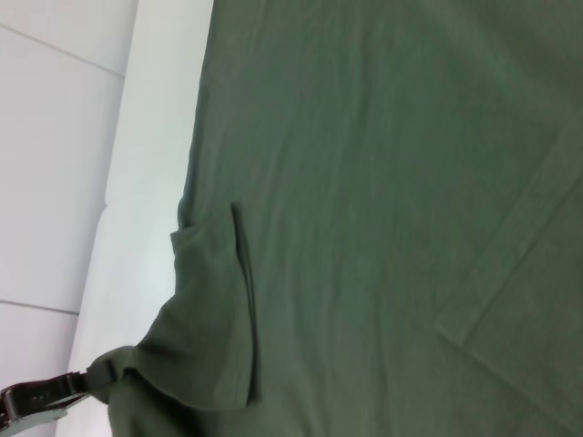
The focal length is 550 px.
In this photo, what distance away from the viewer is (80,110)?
2.872ft

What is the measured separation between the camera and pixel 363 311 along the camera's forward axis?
1.090ft

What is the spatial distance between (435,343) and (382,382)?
42 millimetres

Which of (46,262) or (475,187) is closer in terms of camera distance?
(475,187)

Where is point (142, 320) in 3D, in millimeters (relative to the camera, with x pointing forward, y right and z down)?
(615, -171, 112)

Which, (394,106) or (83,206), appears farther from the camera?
(83,206)

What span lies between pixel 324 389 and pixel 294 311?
63mm

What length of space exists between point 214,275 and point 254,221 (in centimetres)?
6.6

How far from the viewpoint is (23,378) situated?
0.774 metres

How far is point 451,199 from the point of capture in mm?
300

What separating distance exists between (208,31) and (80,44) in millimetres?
335

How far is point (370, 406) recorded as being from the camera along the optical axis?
12.22 inches

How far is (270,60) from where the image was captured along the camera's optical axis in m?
0.511

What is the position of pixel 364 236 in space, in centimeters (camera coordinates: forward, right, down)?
(34.8, 4.3, 1.0)

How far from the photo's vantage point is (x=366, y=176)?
14.22 inches

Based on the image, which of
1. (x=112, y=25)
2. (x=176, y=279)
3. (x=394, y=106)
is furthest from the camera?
(x=112, y=25)

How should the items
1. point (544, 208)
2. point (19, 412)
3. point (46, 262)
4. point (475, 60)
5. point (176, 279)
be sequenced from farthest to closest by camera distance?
point (46, 262)
point (176, 279)
point (19, 412)
point (475, 60)
point (544, 208)

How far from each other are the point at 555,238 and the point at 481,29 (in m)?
0.133

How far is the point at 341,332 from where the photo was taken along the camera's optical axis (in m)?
0.344

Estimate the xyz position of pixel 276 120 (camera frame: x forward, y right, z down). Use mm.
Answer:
(475, -17, -86)

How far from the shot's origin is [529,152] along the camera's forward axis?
0.268 meters

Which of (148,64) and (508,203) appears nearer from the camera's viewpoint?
(508,203)

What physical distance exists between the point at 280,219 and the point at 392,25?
16.2 centimetres
